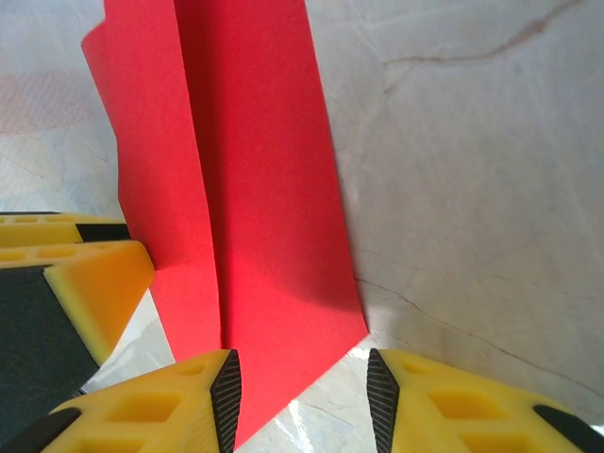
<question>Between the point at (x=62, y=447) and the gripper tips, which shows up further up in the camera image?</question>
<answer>the gripper tips</answer>
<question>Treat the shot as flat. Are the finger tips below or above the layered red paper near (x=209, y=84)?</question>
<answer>below</answer>
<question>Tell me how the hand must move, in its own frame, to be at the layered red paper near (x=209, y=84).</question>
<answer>left: 1.0 inches, then up: 2.5 inches, then forward: 1.4 inches</answer>
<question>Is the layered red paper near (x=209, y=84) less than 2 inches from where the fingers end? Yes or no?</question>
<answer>no</answer>
